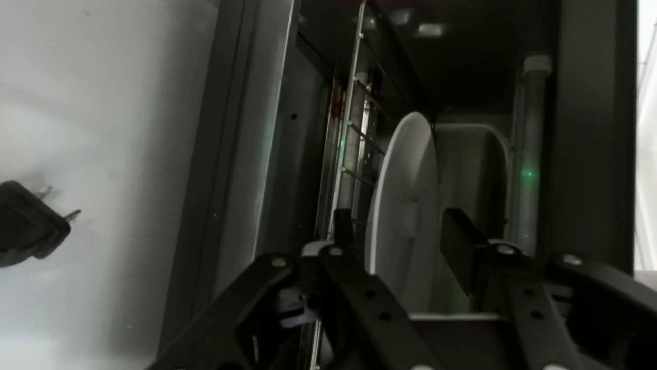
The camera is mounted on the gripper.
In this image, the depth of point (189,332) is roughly 9 cm.
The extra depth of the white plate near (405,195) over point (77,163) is 12 cm.
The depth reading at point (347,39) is 25 cm.
